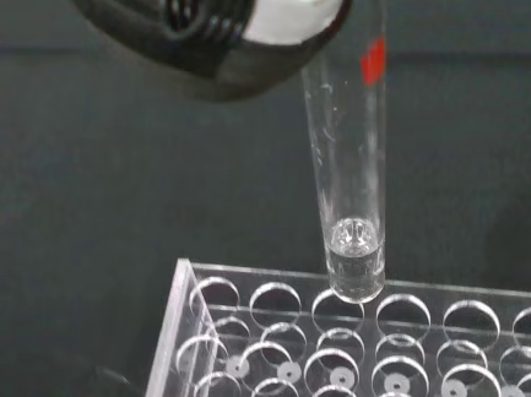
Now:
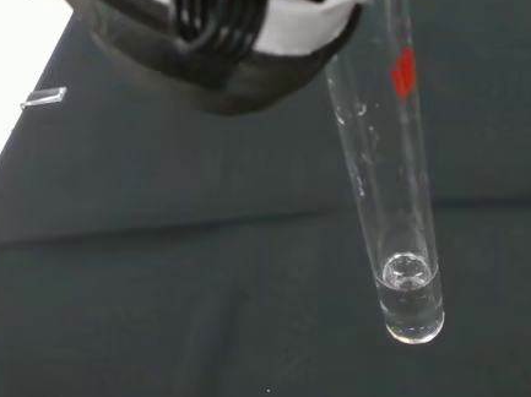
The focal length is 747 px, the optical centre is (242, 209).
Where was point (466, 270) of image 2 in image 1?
[213, 124]
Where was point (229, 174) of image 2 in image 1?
out of view
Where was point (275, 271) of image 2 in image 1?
[22, 109]
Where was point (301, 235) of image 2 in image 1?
[56, 75]
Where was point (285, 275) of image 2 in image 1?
[31, 114]
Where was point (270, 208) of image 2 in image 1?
[30, 44]
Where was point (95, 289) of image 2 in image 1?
out of view
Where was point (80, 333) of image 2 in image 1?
out of view
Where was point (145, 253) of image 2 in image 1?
out of view
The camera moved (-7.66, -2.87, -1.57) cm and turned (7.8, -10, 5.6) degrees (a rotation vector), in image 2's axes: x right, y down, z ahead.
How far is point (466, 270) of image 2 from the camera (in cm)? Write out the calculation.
Match in image 1: (213, 124)
Lens distortion: small
Corrected for the turn = (213, 124) rotated by (-7.8, 10, -5.6) degrees = (341, 223)
Disparity in x = 341 - 466 = -125 px
Pixels from centre = 341 - 242 = 99 px
Depth = (focal length × move right - pixels from centre × move ahead) / disparity = (747 × (-7.66) - 99 × (-1.57)) / (-125) = (-5722.02 - (-155.43)) / (-125) = -5566.59 / (-125) = 44.5 cm
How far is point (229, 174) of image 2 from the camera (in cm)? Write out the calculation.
Match in image 1: out of view, so can't triangulate
Depth ≈ 57.2 cm
